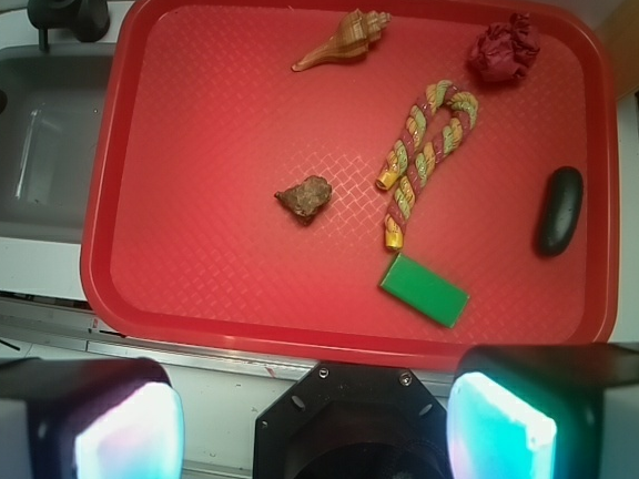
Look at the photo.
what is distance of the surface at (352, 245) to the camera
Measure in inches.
Seen from the camera, the surface at (352, 245) lies at a depth of 11 inches.
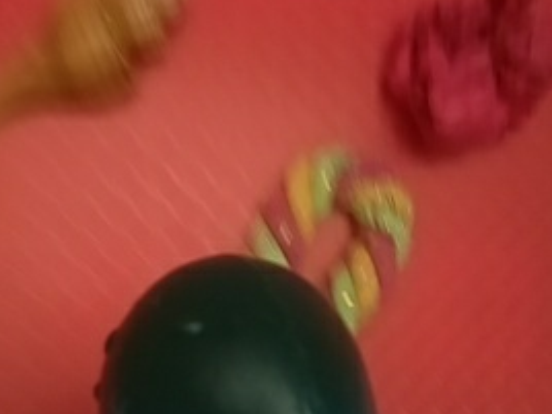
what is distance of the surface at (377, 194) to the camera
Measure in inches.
Seen from the camera, the surface at (377, 194) lies at a depth of 9 inches.
